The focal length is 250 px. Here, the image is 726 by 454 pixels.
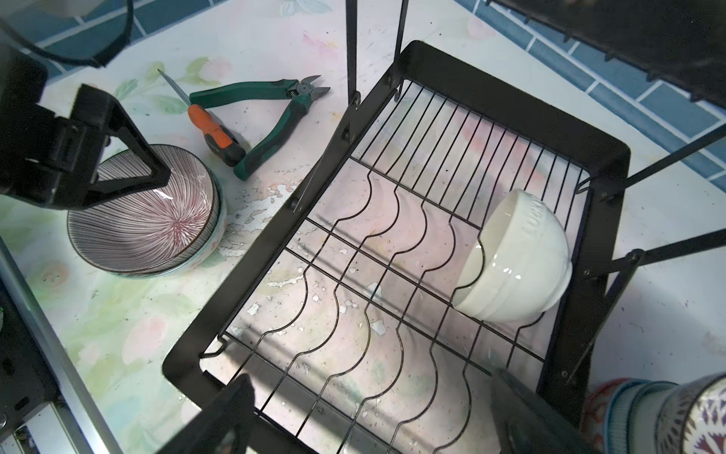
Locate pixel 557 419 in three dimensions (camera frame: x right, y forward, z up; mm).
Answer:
(51, 70, -47)

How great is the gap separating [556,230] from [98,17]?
638 millimetres

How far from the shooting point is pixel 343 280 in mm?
278

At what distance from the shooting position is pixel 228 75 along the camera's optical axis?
14.49 inches

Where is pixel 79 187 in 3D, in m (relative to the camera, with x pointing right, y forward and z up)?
(-0.168, 0.148, 0.028)

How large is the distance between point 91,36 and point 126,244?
1.224 ft

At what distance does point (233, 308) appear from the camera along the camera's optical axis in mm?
237

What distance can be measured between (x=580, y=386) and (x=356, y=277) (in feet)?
0.68

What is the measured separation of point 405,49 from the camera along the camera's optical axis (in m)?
0.31

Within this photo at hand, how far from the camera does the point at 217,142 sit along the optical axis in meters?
0.29

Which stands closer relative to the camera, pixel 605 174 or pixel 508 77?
pixel 605 174

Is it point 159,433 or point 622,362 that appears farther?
point 622,362

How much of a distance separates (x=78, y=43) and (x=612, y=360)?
2.618ft

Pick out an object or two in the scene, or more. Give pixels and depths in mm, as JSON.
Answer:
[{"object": "patterned bowl", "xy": [667, 416], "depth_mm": 149}]

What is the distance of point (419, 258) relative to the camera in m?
0.29

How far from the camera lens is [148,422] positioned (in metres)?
0.23

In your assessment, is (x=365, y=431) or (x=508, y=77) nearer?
(x=365, y=431)

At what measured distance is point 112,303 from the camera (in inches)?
10.15
